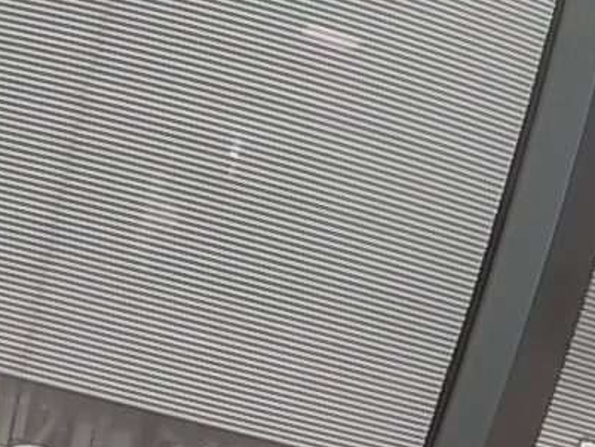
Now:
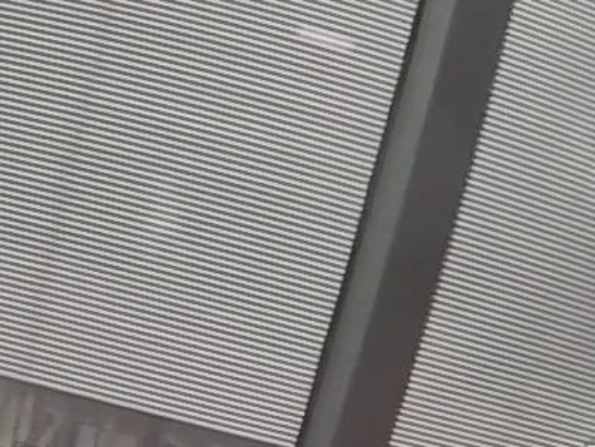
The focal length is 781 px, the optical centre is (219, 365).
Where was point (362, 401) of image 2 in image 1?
[502, 430]
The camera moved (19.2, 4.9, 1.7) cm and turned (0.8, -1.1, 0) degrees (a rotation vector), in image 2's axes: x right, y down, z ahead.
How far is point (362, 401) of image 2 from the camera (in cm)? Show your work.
In image 1: (502, 430)
Lens distortion: too large to triangulate
Depth ≈ 87.0 cm
